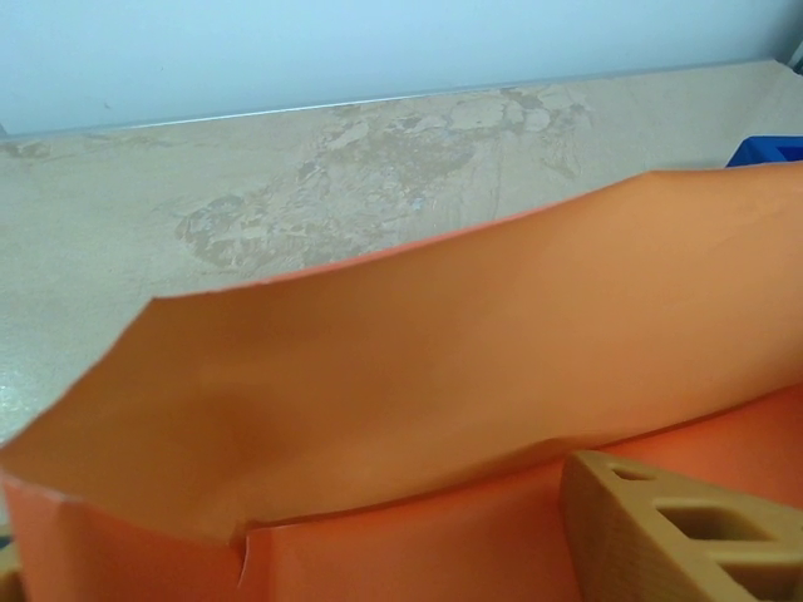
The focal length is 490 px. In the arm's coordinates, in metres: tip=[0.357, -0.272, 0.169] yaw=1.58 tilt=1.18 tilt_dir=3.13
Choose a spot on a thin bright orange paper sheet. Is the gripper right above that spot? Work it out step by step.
Thin bright orange paper sheet: at (349, 432)
Spot straight below the gripper: (400, 476)
Offset right in the image ≈ -0.009 m
Offset up in the image ≈ -0.001 m
Image right, in the arm's axes = (cos(yaw), sin(yaw)) = (cos(1.58), sin(1.58)) = (-0.009, 1.000)
Image up, in the arm's axes = (-sin(yaw), cos(yaw)) = (-1.000, -0.009)
Move = offset right × image right + offset up × image up = -0.009 × (-0.009, 1.000) + (-0.001) × (-1.000, -0.009) = (0.001, -0.009) m
New position = tip + move = (0.357, -0.272) + (0.001, -0.009) = (0.358, -0.281) m
Length of the move = √(0.001² + (-0.009)²) = 0.009 m
Lined up (within 0.02 m)? 0.009 < 0.02, so yes
